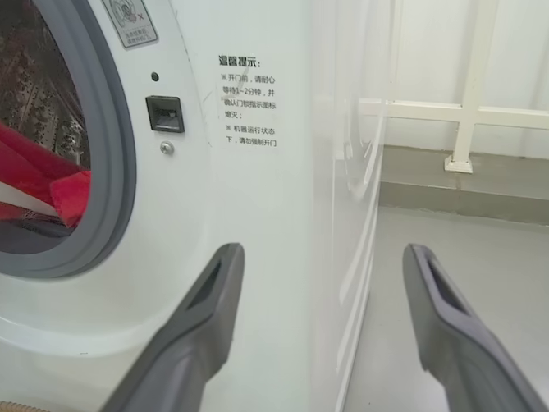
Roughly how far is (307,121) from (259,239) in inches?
3.25

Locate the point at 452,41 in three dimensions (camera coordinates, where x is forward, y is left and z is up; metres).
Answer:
(0.897, -0.417, 0.387)

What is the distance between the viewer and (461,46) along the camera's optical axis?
895mm

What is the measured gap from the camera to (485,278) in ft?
2.48

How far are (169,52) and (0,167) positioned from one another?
0.724ft

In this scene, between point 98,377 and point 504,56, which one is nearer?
point 98,377

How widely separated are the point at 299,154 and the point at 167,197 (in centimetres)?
11.3

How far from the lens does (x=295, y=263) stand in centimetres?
24.8

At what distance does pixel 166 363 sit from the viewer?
2.77 inches

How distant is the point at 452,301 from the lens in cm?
8.0

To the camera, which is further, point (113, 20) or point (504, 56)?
point (504, 56)

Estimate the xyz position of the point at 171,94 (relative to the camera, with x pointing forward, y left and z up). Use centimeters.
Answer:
(23.9, 6.0, 6.5)

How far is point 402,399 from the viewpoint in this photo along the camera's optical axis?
0.56 meters

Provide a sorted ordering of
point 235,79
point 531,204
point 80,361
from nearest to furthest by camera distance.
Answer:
point 235,79 → point 80,361 → point 531,204

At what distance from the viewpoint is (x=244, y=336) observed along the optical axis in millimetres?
297

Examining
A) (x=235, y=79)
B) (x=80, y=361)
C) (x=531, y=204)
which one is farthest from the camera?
(x=531, y=204)

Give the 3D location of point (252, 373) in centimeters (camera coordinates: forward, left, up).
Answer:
(31.7, 1.7, -12.9)

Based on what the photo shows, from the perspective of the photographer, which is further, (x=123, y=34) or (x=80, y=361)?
(x=80, y=361)

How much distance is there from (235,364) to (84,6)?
263 mm

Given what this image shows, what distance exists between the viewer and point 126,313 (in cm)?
36.3

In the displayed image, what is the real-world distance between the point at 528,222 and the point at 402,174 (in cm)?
31.1

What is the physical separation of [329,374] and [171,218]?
7.90 inches

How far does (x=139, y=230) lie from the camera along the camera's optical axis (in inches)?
12.10
